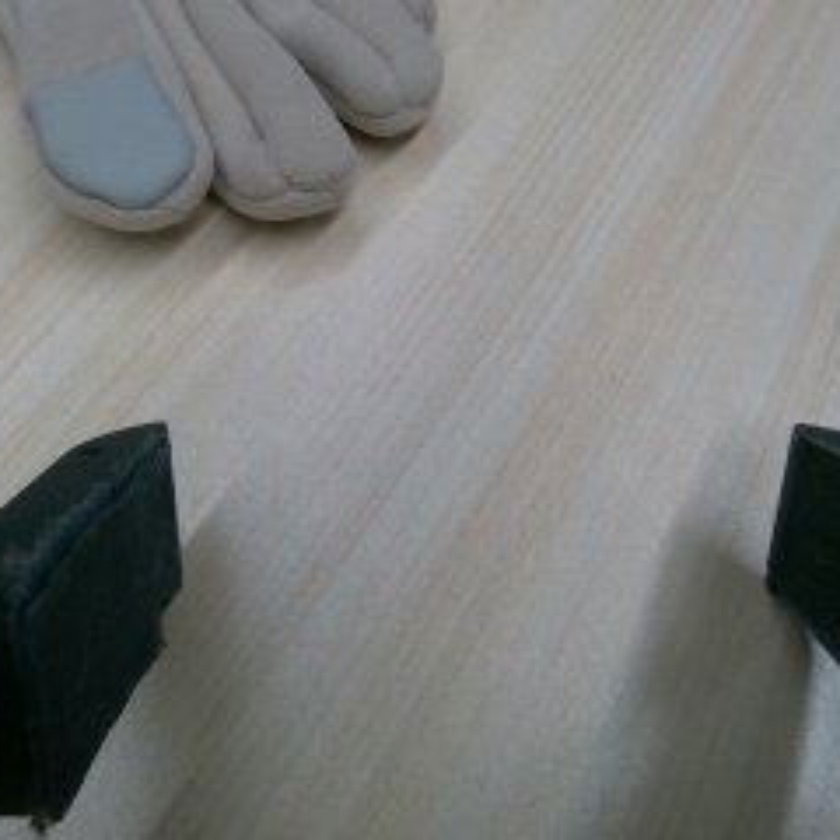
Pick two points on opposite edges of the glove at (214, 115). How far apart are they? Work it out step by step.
Physical size ≈ 6.7 cm
Edge pixels: (26, 115), (428, 115)
Size in pixels = 428 - 26 = 402 px
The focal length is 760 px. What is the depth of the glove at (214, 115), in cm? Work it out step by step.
Depth = focal length * physical size / size in pixels = 760 * 6.7 / 402 = 12.7 cm
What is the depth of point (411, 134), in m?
0.143
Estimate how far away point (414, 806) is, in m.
0.090
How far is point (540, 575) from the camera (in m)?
0.103
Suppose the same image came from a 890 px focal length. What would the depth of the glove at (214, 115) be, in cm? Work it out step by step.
Depth = focal length * physical size / size in pixels = 890 * 6.7 / 402 = 14.8 cm
